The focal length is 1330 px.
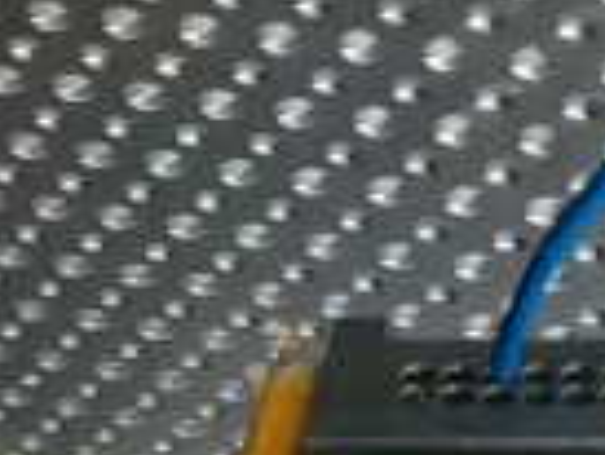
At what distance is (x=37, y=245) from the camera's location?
38.6 cm

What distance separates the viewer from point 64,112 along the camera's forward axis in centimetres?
34.8

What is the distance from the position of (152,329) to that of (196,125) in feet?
0.269

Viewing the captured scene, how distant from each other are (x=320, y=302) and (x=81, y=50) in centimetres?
8.7

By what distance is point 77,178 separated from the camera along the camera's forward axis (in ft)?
1.198

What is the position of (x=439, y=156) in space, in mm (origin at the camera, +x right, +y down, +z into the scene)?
(31, -16, 306)

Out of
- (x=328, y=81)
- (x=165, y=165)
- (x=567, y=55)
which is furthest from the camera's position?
(x=165, y=165)

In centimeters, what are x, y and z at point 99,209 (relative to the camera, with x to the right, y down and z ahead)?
(-5.3, -0.5, 36.6)

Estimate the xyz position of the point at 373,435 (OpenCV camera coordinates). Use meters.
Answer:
(0.006, 0.018, 0.116)

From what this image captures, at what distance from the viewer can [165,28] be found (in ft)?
1.039

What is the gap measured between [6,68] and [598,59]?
0.156 meters

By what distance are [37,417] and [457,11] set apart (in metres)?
0.223

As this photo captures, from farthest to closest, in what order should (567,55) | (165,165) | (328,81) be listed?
(165,165) > (328,81) > (567,55)

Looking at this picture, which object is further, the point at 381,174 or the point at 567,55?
the point at 381,174

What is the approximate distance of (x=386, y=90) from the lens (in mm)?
301

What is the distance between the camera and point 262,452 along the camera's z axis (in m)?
0.124

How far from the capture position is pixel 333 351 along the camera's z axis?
0.129 meters

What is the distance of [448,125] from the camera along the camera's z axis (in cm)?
30.3

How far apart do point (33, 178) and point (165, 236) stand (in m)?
0.038

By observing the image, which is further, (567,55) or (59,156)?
(59,156)

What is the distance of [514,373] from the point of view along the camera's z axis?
122mm
